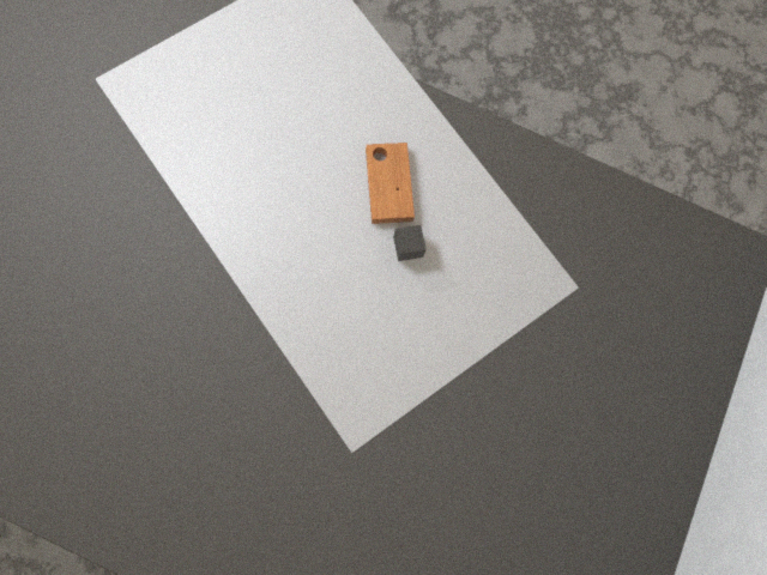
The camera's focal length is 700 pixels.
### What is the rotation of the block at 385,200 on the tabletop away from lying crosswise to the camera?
85°

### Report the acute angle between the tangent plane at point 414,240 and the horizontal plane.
0°

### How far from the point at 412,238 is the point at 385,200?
8 cm

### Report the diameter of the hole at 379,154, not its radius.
2 cm

